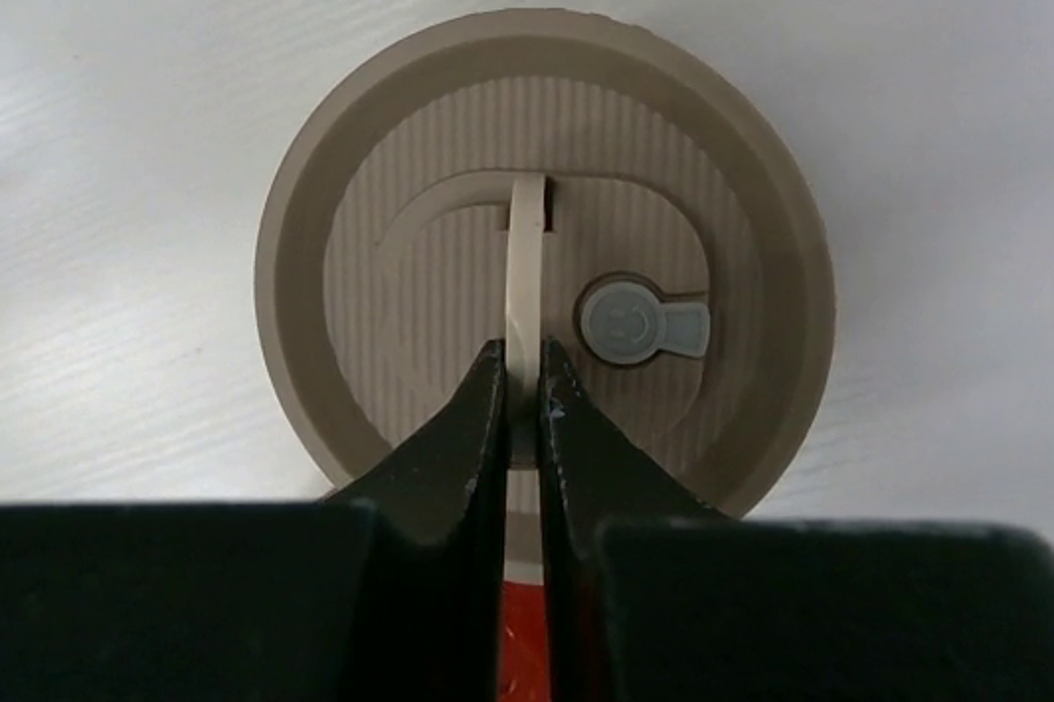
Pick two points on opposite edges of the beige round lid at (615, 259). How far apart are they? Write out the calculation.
Real span ≈ 11.0 cm
Opposite edges: (262, 233), (828, 275)
Span in the image = sqrt((828 - 262)^2 + (275 - 233)^2) = 568 px
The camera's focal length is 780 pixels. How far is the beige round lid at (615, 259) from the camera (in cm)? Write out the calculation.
Depth = focal length * real span / span in the image = 780 * 11.0 / 568 = 15.1 cm
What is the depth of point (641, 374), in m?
0.149
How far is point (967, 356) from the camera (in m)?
0.192
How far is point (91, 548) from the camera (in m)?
0.033
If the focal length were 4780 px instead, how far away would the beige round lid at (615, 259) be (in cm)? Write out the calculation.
Depth = focal length * real span / span in the image = 4780 * 11.0 / 568 = 92.6 cm
